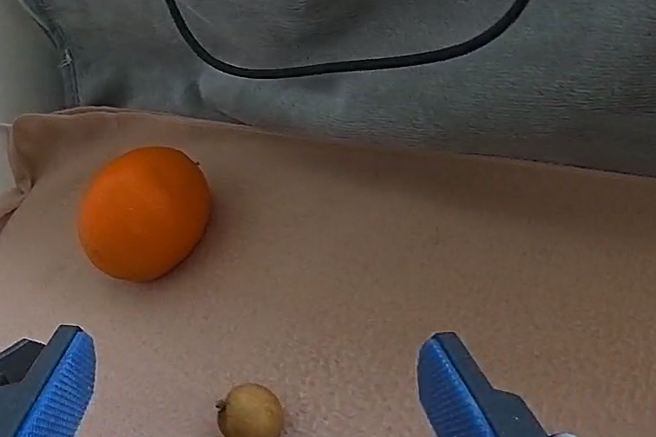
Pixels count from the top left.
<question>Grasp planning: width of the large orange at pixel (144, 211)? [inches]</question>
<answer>~2.9 inches</answer>
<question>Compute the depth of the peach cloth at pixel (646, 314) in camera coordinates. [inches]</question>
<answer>~6.5 inches</answer>
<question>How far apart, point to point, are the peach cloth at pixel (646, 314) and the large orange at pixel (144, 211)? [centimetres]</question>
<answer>~23.1 centimetres</answer>
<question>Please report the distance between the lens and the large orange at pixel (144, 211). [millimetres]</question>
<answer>~259 millimetres</answer>
